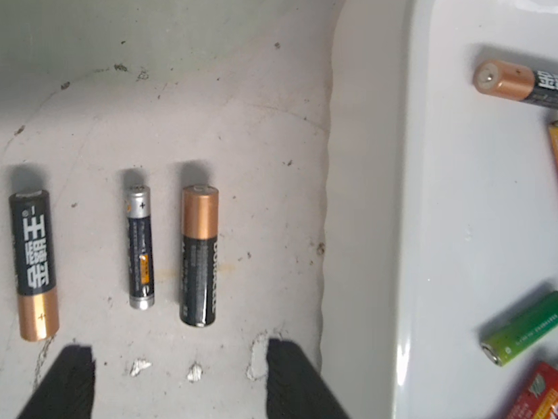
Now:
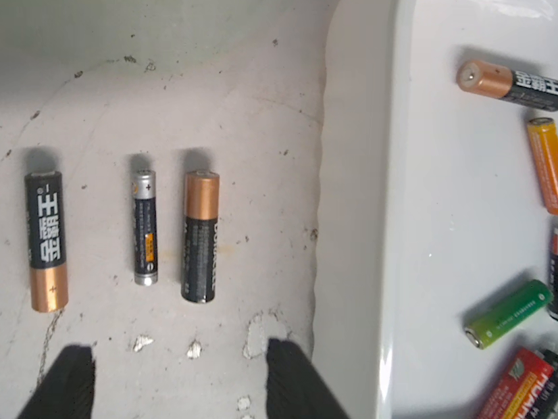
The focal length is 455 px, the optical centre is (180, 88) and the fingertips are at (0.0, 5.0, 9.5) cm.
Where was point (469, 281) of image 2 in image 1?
[486, 294]
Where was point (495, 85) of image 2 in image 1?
[516, 87]
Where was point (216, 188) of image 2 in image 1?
[215, 205]
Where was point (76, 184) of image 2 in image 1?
[65, 203]
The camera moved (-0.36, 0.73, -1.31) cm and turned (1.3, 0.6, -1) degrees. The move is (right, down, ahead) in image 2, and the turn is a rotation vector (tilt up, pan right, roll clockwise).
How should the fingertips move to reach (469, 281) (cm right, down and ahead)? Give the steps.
Same point in image 1: (486, 294)
Lens distortion: small
With the camera's turn undone = (486, 294) rotated by (-1.3, -0.6, 1) degrees = (479, 310)
Parallax in y = 310 - 281 = 29 px
Pixels from centre = 310 - 88 = 222 px
Depth = (focal length * move down - pixels from centre * move ahead) / parallax = (455 * 0.73 - 222 * (-1.31)) / 29 = (332.15 - (-290.82)) / 29 = 622.97 / 29 = 21.5 cm
Right of the camera: about 13.7 cm
Down from the camera: about 8.5 cm
Offset = (right, down, depth) - fingertips = (13.7, 8.5, 21.5) - (0.0, 5.0, 9.5) = (13.7, 3.5, 12.0) cm
Would closing now pinch that exact spot? no
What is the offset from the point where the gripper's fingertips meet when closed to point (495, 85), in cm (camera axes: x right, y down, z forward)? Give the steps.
Same point in image 1: (516, 87)
Lens distortion: small
With the camera's turn undone = (516, 87) rotated by (-1.3, -0.6, 1) degrees = (509, 103)
Parallax in y = 103 - 85 = 18 px
Pixels from centre = 103 - 88 = 15 px
Depth = (focal length * move down - pixels from centre * move ahead) / parallax = (455 * 0.73 - 15 * (-1.31)) / 18 = (332.15 - (-19.65)) / 18 = 351.8 / 18 = 19.5 cm
Right of the camera = (x - centre x) * depth / focal length = (495 - 180) * 19.5 / 455 = 13.5 cm
Down from the camera = (y - centre y) * depth / focal length = (85 - 88) * 19.5 / 455 = -0.1 cm
Offset = (right, down, depth) - fingertips = (13.5, -0.1, 19.5) - (0.0, 5.0, 9.5) = (13.5, -5.1, 10.0) cm
Would closing now pinch that exact spot? no
